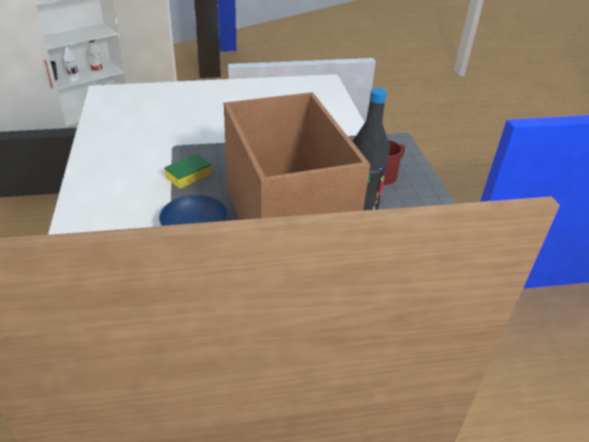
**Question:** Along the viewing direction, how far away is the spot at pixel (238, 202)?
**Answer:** 1.15 m

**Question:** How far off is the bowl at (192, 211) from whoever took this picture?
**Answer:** 1.18 m

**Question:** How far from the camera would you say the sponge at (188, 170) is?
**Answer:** 1.26 m

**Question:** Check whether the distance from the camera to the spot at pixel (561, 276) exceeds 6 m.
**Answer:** Nope

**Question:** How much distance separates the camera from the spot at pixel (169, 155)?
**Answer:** 1.37 m

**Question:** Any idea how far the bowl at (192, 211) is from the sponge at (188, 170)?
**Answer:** 0.13 m

